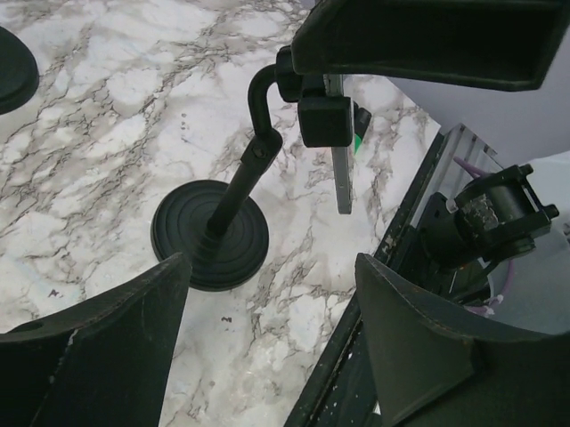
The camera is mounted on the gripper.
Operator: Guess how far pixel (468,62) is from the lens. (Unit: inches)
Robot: around 4.4 inches
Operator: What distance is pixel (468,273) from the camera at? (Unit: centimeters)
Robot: around 47.4 centimeters
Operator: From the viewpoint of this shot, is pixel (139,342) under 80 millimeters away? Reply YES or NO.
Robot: NO
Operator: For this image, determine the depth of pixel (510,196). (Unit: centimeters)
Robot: around 34.4 centimeters
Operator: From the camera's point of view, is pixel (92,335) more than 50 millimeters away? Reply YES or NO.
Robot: YES
